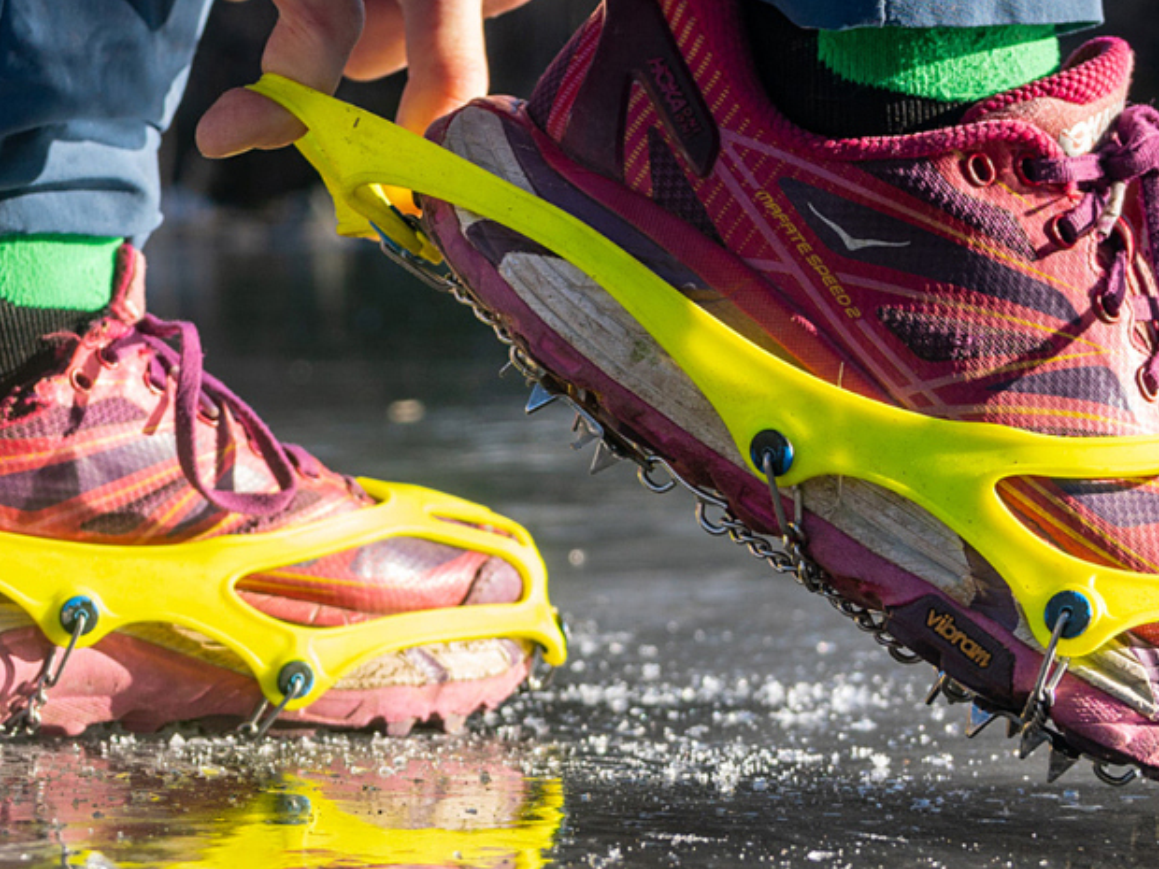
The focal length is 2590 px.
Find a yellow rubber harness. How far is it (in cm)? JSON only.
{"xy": [62, 569], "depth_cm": 74.2}
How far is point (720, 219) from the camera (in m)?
0.709
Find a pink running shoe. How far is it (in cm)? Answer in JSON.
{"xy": [956, 337], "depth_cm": 67.7}
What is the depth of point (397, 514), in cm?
79.2
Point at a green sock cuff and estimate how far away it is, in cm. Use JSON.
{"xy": [941, 60], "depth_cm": 70.1}
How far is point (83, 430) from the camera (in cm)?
75.9
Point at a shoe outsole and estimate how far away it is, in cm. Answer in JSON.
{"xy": [888, 578], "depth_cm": 66.7}
